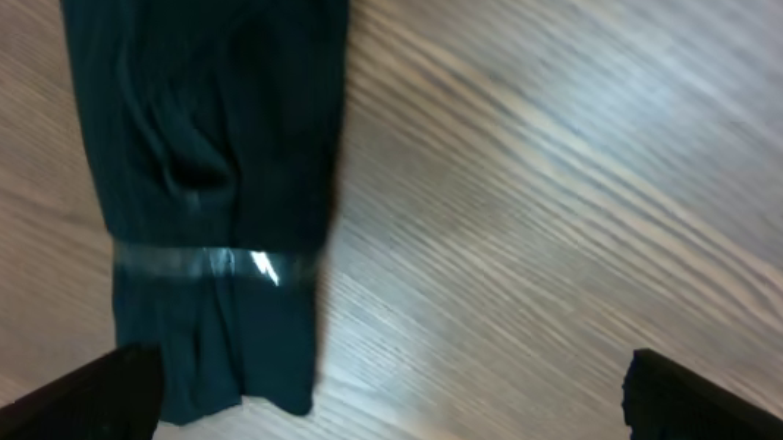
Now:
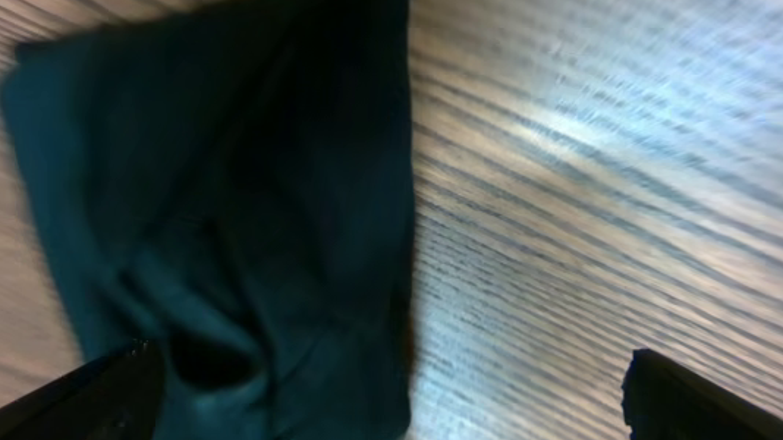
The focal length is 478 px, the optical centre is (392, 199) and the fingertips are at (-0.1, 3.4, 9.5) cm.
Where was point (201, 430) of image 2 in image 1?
[185, 225]
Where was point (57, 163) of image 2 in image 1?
[108, 30]
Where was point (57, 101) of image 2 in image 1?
out of view
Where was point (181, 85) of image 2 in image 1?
out of view
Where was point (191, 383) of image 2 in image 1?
[183, 189]
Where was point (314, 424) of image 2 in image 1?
[262, 229]
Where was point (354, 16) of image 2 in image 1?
out of view
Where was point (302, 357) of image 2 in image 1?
[260, 180]
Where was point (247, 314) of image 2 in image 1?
[226, 147]
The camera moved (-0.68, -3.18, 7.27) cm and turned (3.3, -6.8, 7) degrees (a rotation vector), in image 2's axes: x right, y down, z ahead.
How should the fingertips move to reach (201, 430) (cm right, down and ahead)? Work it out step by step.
In image 1: (185, 225)
Lens distortion: small
Without the rotation = (185, 225) rotated by (-3.3, 6.8, -7) degrees = (254, 272)
Parallax in y = 272 − 430 = -158 px
Pixels from centre = 272 − 199 = 73 px
Depth = (focal length × move down − pixels from centre × move ahead) / parallax = (478 × (-3.18) − 73 × 7.27) / (-158) = (-1520.04 − 530.71) / (-158) = -2050.75 / (-158) = 13.0 cm
Right of the camera ≈ -5.3 cm
Down from the camera ≈ 6.4 cm
From the fingertips = (right, down, depth) − fingertips = (-5.3, 6.4, 13.0) − (-0.1, 3.4, 9.5) = (-5.2, 3.0, 3.5) cm
Between the fingers? no
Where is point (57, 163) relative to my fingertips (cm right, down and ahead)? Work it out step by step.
In image 1: (108, 30)
Lens distortion: small
Without the rotation = (108, 30) rotated by (-3.3, 6.8, -7) degrees = (169, 99)
Parallax in x = 169 − 57 = 112 px
Pixels from centre = 169 − 392 = -223 px
Depth = (focal length × move right − pixels from centre × move ahead) / parallax = (478 × (-0.68) − (-223) × 7.27) / 112 = (-325.04 − (-1621.21)) / 112 = 1296.17 / 112 = 11.6 cm
Right of the camera = (x − centre x) × depth / focal length = (57 − 392) × 11.6 / 478 = -8.1 cm
Down from the camera = (y − centre y) × depth / focal length = (163 − 199) × 11.6 / 478 = -0.9 cm
From the fingertips = (right, down, depth) − fingertips = (-8.1, -0.9, 11.6) − (-0.1, 3.4, 9.5) = (-8.0, -4.3, 2.1) cm
Between the fingers? no
